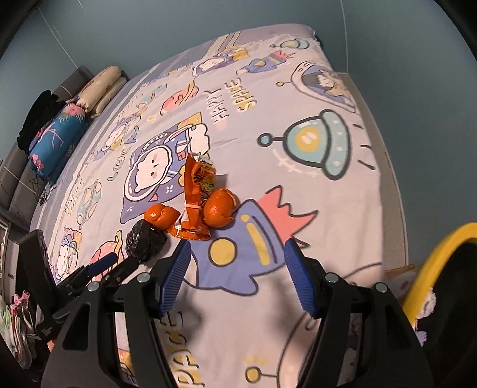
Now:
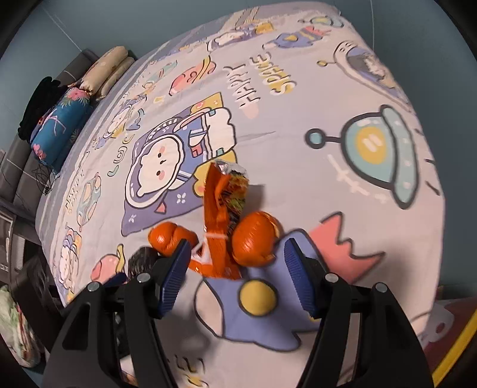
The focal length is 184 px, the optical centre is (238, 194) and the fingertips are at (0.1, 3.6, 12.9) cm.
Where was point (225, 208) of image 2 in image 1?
[199, 185]
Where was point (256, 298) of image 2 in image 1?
[221, 252]
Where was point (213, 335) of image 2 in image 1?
[189, 285]
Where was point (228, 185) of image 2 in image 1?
[200, 170]
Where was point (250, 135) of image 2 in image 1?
[219, 142]
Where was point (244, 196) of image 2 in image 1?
[213, 181]
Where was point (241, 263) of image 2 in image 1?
[209, 225]
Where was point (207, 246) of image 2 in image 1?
[185, 212]
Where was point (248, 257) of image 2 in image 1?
[214, 219]
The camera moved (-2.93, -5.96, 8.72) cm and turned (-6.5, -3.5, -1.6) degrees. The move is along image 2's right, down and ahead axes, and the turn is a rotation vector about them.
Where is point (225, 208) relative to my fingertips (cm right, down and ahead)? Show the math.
In image 1: (199, 185)
Lens distortion: small
Corrected for the turn = (199, 185) rotated by (6.5, 3.5, 1.6) degrees = (211, 163)
Disparity in y = 163 - 208 = -45 px
Pixels from centre = 163 - 194 = -31 px
Depth = (focal length · move down - pixels from centre · move ahead) / disparity = (184 · (-5.96) - (-31) · 8.72) / (-45) = (-1096.64 - (-270.32)) / (-45) = -826.32 / (-45) = 18.4 cm
Right of the camera = (x - centre x) · depth / focal length = (225 - 238) · 18.4 / 184 = -1.3 cm
Down from the camera = (y - centre y) · depth / focal length = (208 - 194) · 18.4 / 184 = 1.4 cm
Offset = (right, down, depth) - fingertips = (-1.3, 1.4, 18.4) - (0.1, 3.6, 12.9) = (-1.4, -2.2, 5.5) cm
Would closing now pinch that exact spot? no
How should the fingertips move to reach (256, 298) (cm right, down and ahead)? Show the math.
In image 1: (221, 252)
Lens distortion: too large to triangulate
Estimated depth ≈ 17.3 cm
Right of the camera ≈ 2.0 cm
Down from the camera ≈ 11.2 cm
Offset = (right, down, depth) - fingertips = (2.0, 11.2, 17.3) - (0.1, 3.6, 12.9) = (1.9, 7.6, 4.4) cm
Would closing now pinch that exact spot? no
